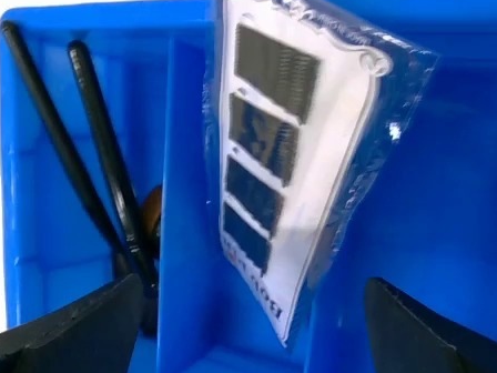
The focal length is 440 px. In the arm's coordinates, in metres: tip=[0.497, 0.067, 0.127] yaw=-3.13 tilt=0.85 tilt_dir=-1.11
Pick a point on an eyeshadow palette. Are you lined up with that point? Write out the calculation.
Eyeshadow palette: pixel (286, 178)
Spot straight below the gripper: (293, 266)
Offset right in the picture ≈ 0.002 m
Offset up in the picture ≈ 0.036 m
Picture right, in the arm's axes = (cos(yaw), sin(yaw)) = (cos(-3.13), sin(-3.13)) = (-1.000, -0.012)
Picture up, in the arm's axes = (-sin(yaw), cos(yaw)) = (0.012, -1.000)
Move = offset right × picture right + offset up × picture up = 0.002 × (-1.000, -0.012) + 0.036 × (0.012, -1.000) = (-0.002, -0.036) m
Target = tip + move = (0.497, 0.067) + (-0.002, -0.036) = (0.495, 0.031) m
Length of the move = √((-0.002)² + (-0.036)²) = 0.036 m
Lined up (within 0.02 m)? 0.036 ≥ 0.02, so no
